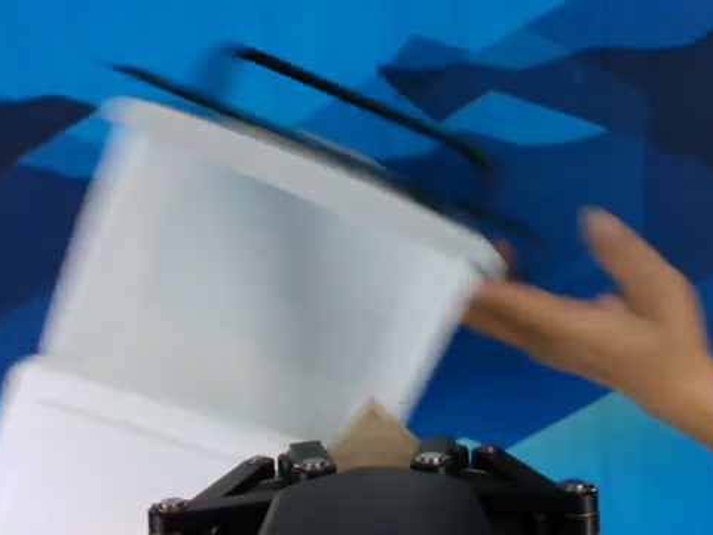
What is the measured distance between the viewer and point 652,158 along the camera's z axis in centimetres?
45.1

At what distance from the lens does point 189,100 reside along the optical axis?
44.2 centimetres

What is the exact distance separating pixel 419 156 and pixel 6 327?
0.315 metres

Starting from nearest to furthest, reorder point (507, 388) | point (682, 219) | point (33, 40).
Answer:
1. point (33, 40)
2. point (682, 219)
3. point (507, 388)

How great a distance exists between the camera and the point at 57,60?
1.431 feet

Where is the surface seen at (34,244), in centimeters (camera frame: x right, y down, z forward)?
(-21.9, -1.6, 46.9)

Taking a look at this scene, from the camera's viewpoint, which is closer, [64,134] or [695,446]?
[64,134]

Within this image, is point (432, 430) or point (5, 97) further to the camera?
point (432, 430)

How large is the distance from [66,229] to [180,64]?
13.7 cm

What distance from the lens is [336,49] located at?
1.421 feet

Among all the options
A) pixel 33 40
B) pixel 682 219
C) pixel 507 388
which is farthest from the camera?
pixel 507 388

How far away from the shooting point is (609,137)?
0.447 m

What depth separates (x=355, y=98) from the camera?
17.38 inches

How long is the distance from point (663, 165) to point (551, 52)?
10.9cm

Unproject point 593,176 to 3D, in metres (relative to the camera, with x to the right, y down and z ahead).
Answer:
(0.162, -0.062, 0.454)

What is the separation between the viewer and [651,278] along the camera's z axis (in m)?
0.330

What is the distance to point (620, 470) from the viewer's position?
51.8 cm

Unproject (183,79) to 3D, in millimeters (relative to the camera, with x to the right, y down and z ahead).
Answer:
(-111, -121, 439)

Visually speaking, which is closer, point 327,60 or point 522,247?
point 327,60

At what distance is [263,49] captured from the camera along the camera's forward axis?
0.434m

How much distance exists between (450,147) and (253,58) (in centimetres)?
14.1

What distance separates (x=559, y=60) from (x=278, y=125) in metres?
0.188

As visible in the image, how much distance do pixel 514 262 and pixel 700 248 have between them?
0.131 m
